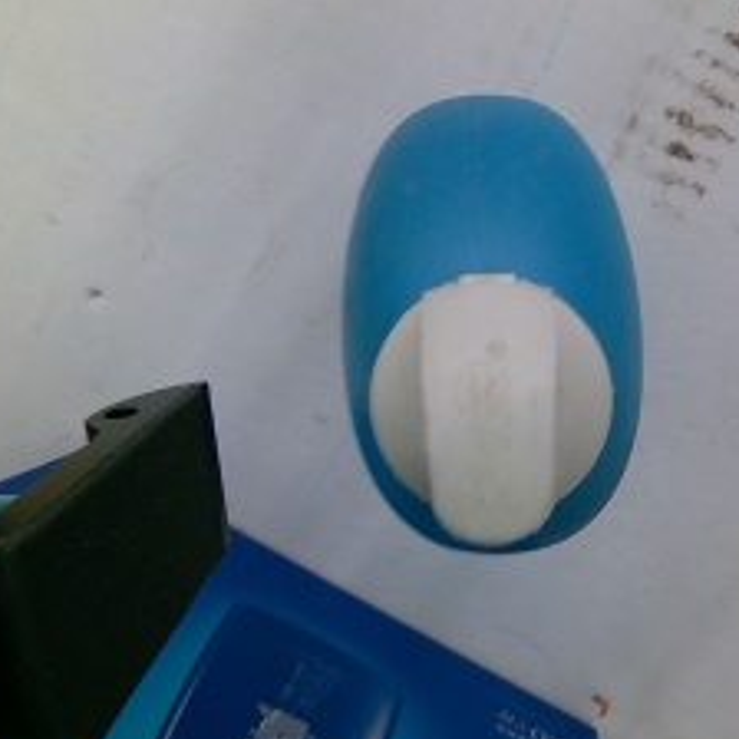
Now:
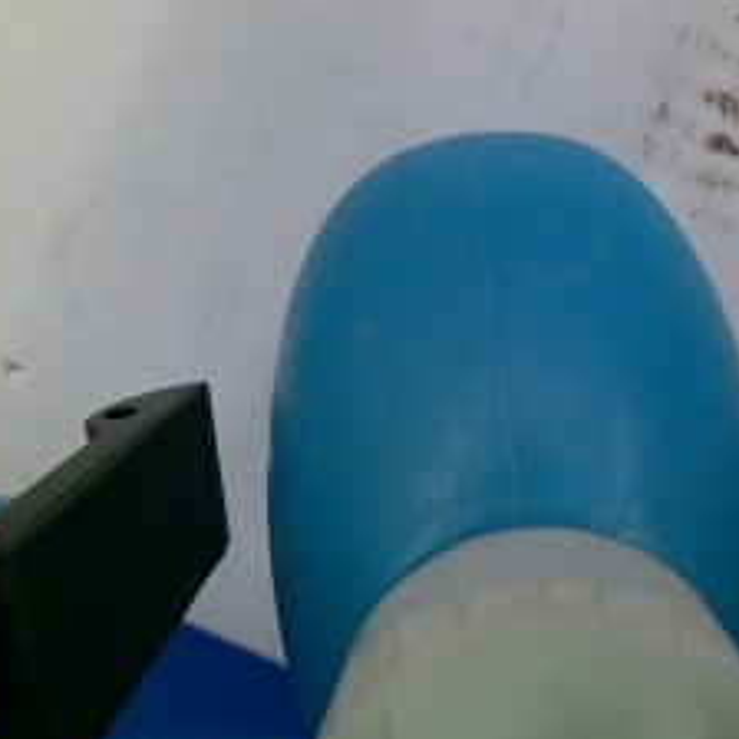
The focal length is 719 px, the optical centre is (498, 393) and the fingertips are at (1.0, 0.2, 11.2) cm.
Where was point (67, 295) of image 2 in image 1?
[146, 236]
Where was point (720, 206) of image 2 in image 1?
[675, 199]
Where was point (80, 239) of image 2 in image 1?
[161, 192]
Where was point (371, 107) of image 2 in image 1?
[402, 102]
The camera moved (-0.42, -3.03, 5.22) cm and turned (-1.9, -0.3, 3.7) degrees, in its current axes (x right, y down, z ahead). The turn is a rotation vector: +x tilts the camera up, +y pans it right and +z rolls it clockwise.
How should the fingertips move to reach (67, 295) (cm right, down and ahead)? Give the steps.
In image 1: (146, 236)
Lens distortion: small
Without the rotation = (146, 236) rotated by (1.9, 0.3, -3.7) degrees = (138, 234)
Parallax in x = 138 - 67 = 71 px
Pixels from centre = 138 - 498 = -360 px
Depth = (focal length * move right - pixels from centre * move ahead) / parallax = (719 * (-0.42) - (-360) * 5.22) / 71 = (-301.98 - (-1879.2)) / 71 = 1577.22 / 71 = 22.2 cm
Right of the camera = (x - centre x) * depth / focal length = (67 - 498) * 22.2 / 719 = -13.3 cm
Down from the camera = (y - centre y) * depth / focal length = (295 - 393) * 22.2 / 719 = -3.0 cm
From the fingertips = (right, down, depth) - fingertips = (-13.3, -3.0, 22.2) - (1.0, 0.2, 11.2) = (-14.3, -3.2, 11.0) cm
Is that point where the fingertips would close? no
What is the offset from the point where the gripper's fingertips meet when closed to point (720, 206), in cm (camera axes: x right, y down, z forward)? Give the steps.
In image 1: (675, 199)
Lens distortion: small
Without the rotation = (675, 199) rotated by (1.9, 0.3, -3.7) degrees = (667, 162)
Parallax in x = 667 - 720 = -53 px
Pixels from centre = 667 - 498 = 169 px
Depth = (focal length * move right - pixels from centre * move ahead) / parallax = (719 * (-0.42) - 169 * 5.22) / (-53) = (-301.98 - 882.18) / (-53) = -1184.16 / (-53) = 22.3 cm
Right of the camera = (x - centre x) * depth / focal length = (720 - 498) * 22.3 / 719 = 6.9 cm
Down from the camera = (y - centre y) * depth / focal length = (206 - 393) * 22.3 / 719 = -5.8 cm
From the fingertips = (right, down, depth) - fingertips = (6.9, -5.8, 22.3) - (1.0, 0.2, 11.2) = (5.9, -6.0, 11.1) cm
Is that point where the fingertips would close? no
